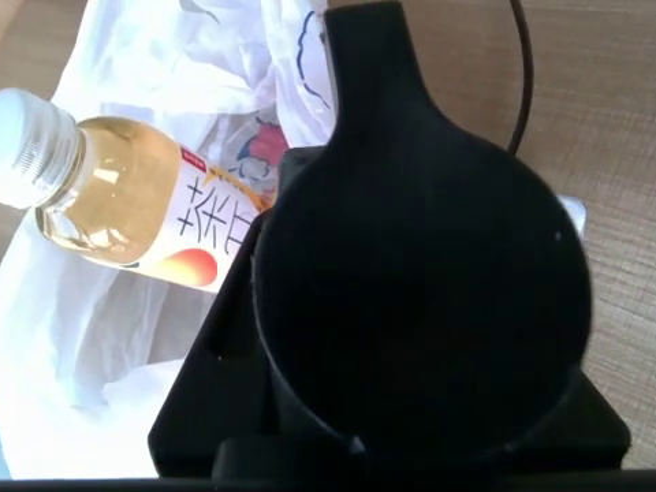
How far away does the bottle at (125, 192) sit from the point where this was shot, in cm? A rough figure will do. It's roughly 18 centimeters from the lens.
How much farther off is the point at (153, 353) than the point at (645, 222), in cm? A rough figure will do. by 8 centimeters
How much distance separates the camera from the bag at (84, 357), in cm? A rough figure will do. Looks like 33 centimeters.
Give an estimate of the distance between the bottle at (125, 192) and the bag at (84, 357). (in cm) A rough figure will do. I'd say 21 centimeters.
what depth is the point at (73, 353) at
(in cm) A rough figure will do. I'd estimate 33 centimeters.
Please determine how far apart the point at (187, 330) and the point at (73, 353) are. (in cm) A rough figure will do. I'd say 10 centimeters.
